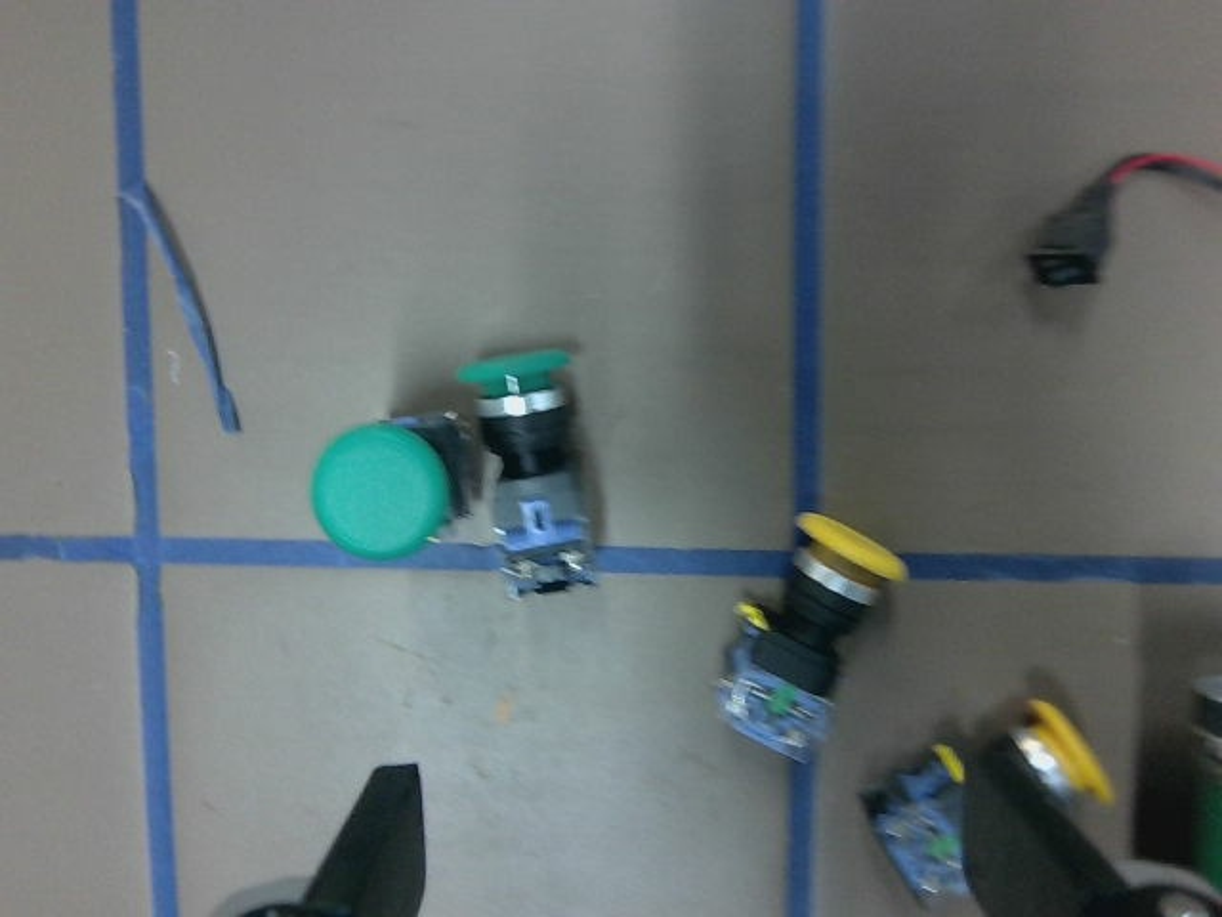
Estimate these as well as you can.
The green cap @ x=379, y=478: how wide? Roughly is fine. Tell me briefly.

Roughly 4 centimeters.

